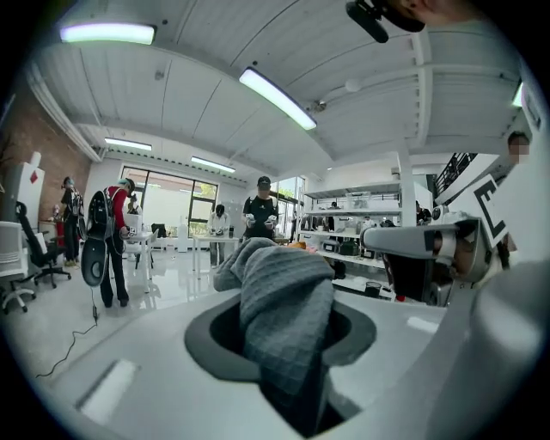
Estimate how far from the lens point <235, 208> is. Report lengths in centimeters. Around 478.3 cm.
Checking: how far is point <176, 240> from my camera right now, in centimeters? Around 349.3 cm.
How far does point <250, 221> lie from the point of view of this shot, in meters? Around 1.485 m.
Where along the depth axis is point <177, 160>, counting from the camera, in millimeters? Around 3349 mm.
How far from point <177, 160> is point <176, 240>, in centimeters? Around 256.5 cm.
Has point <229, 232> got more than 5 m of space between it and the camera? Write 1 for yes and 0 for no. 0
